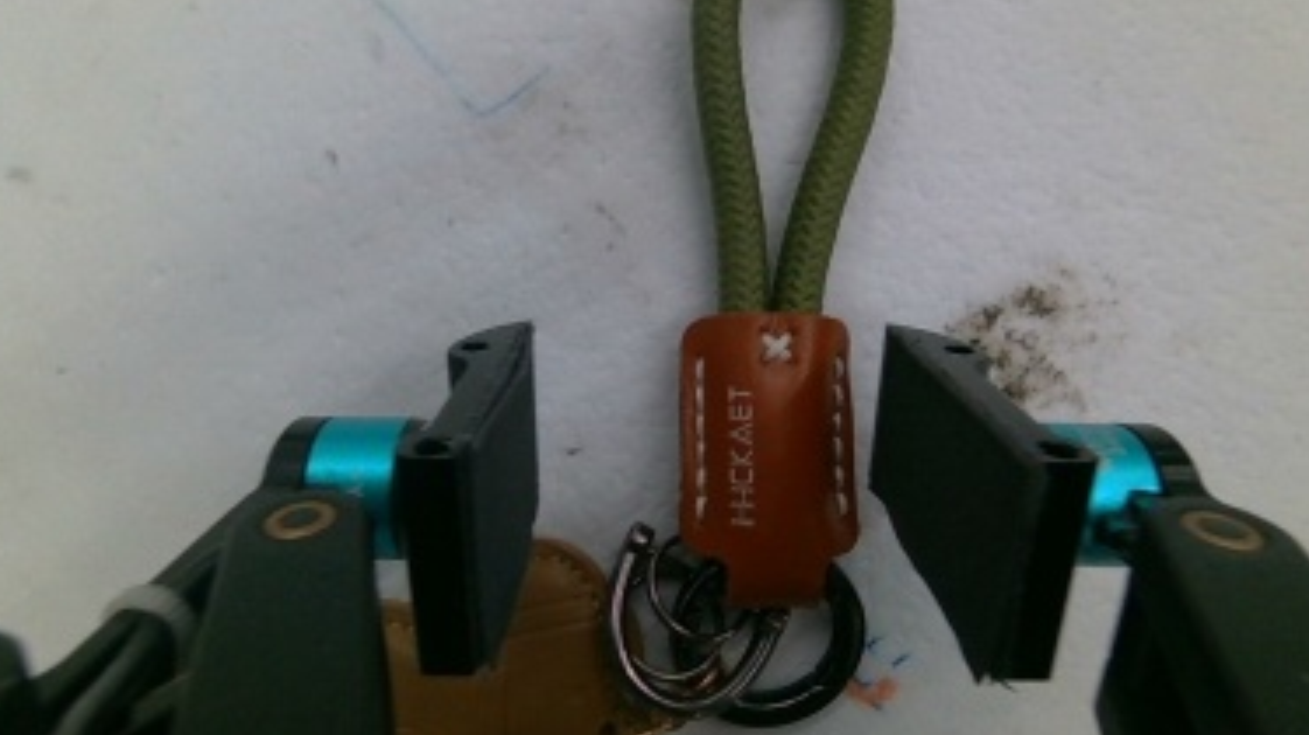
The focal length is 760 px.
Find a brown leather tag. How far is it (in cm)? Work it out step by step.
Position in the image: (771, 523)
Opposite edges: (768, 313), (768, 603)
Size in the image = 603 - 313 = 290 px
Physical size: about 3.9 cm
Distance = focal length * physical size / size in the image = 760 * 3.9 / 290 = 10.2 cm
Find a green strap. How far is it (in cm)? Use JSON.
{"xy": [827, 201], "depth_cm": 10.8}
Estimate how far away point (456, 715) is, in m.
0.109
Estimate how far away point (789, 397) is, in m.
0.101
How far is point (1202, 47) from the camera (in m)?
0.117
